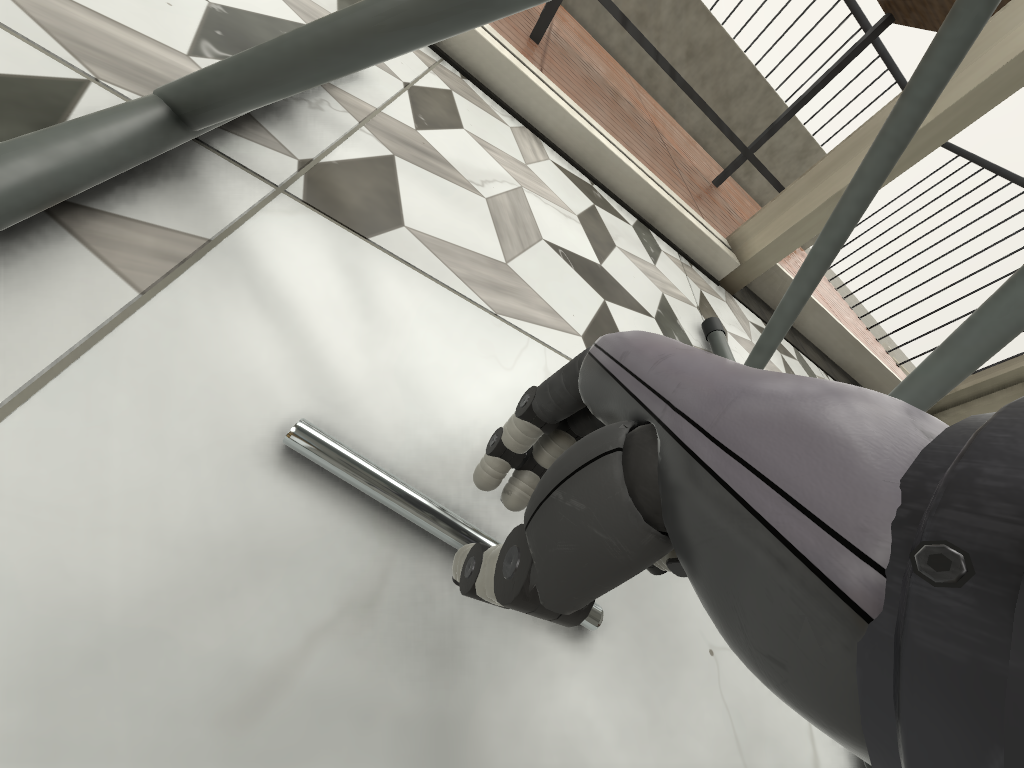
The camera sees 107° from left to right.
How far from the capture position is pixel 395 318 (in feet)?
0.763

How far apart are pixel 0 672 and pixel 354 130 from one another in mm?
361

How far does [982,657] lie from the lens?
0.029 meters

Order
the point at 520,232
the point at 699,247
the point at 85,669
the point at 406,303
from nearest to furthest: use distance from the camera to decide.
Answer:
the point at 85,669 < the point at 406,303 < the point at 520,232 < the point at 699,247

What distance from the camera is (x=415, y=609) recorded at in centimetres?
15.5

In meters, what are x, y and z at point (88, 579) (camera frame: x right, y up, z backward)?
(-0.124, -0.057, -0.111)

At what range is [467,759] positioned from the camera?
13.9 cm

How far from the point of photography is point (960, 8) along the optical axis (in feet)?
0.730

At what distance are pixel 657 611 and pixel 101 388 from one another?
28.5cm

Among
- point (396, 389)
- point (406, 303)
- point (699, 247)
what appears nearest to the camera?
point (396, 389)

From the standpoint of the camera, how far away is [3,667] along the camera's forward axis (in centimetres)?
9.6

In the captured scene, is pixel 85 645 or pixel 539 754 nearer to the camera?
pixel 85 645

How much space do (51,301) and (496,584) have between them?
0.626 feet

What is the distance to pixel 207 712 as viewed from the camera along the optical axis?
0.364ft

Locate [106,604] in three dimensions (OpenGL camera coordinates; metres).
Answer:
(-0.118, -0.064, -0.111)

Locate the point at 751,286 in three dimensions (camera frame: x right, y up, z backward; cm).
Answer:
(55.9, 22.8, -88.9)

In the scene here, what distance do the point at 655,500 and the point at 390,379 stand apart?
0.167 meters

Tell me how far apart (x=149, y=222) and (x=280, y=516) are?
0.501 feet

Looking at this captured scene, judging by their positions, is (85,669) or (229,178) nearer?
(85,669)

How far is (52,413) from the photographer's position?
0.126 meters

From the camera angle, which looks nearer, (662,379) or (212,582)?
(662,379)

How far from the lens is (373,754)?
12.6cm

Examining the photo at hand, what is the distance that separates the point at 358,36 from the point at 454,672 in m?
0.265
